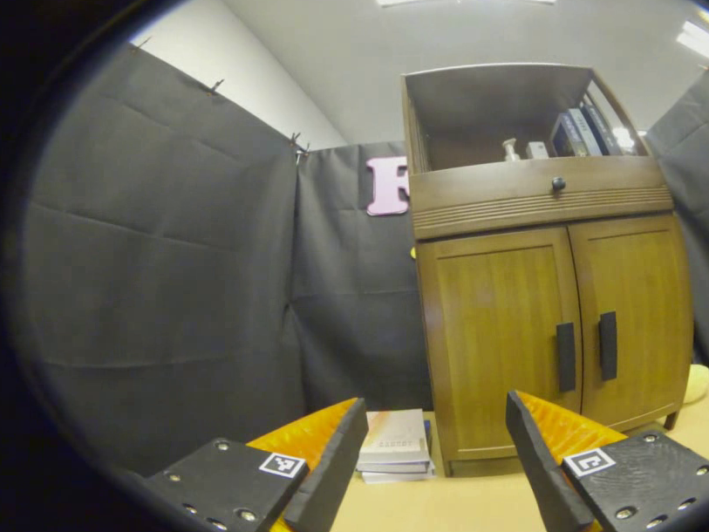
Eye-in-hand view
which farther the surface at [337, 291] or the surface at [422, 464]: the surface at [337, 291]
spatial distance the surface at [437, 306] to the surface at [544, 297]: 224 millimetres
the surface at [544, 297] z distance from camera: 456 millimetres
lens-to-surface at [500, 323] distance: 487 millimetres
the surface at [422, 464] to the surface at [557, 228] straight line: 694 millimetres
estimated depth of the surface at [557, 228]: 457 millimetres
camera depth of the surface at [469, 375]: 499 millimetres
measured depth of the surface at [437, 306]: 539 millimetres
